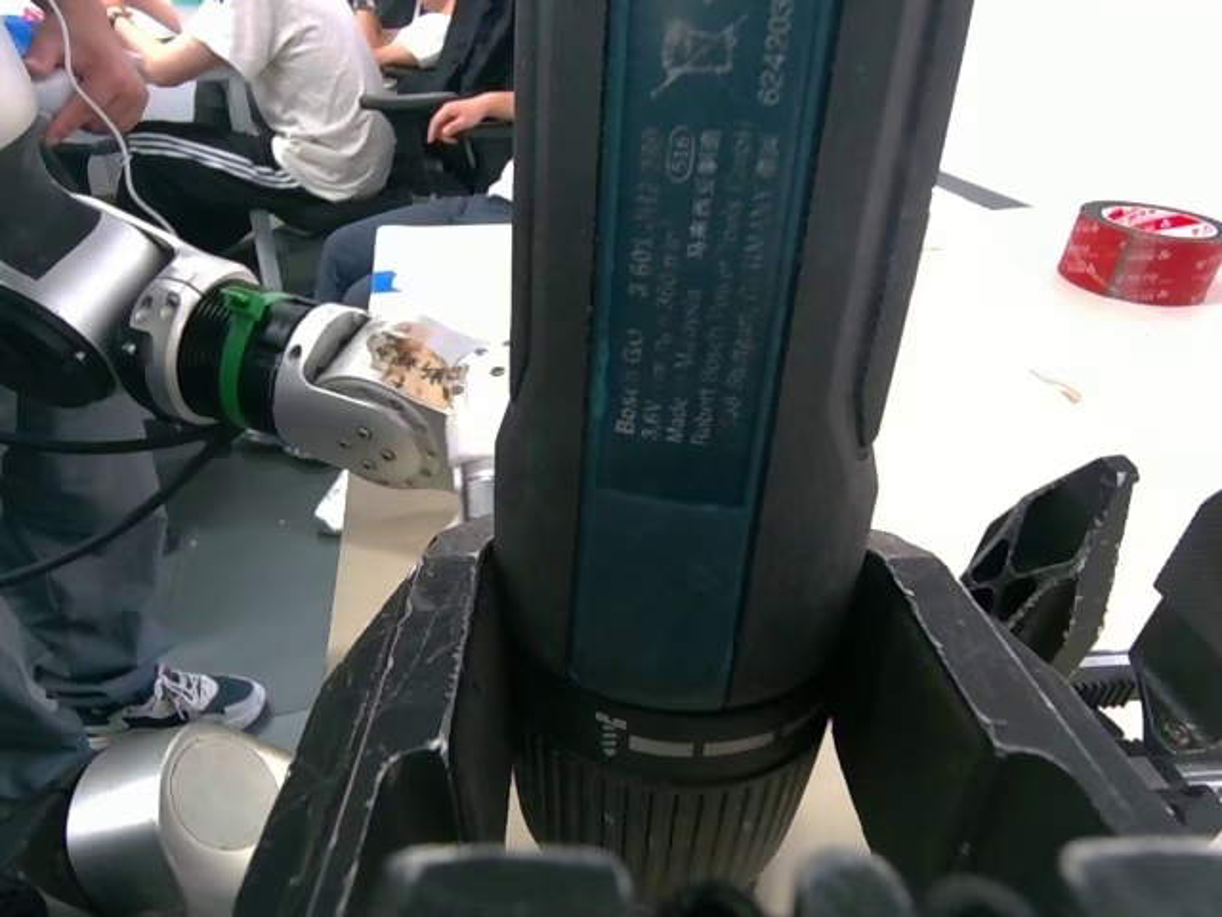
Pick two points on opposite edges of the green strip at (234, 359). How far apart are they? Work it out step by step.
Physical size ≈ 4.4 cm
Endpoints: (221, 402), (256, 288)
Size in pixels = sqrt((256 - 221)^2 + (402 - 288)^2) = 119 px
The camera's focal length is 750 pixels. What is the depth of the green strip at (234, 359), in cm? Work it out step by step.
Distance from the camera = focal length * physical size / size in pixels = 750 * 4.4 / 119 = 27.7 cm
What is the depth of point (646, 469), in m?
0.062
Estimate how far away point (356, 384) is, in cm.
26.5
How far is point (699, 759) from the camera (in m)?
0.073
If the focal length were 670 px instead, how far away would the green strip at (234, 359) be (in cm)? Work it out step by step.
Distance from the camera = focal length * physical size / size in pixels = 670 * 4.4 / 119 = 24.8 cm
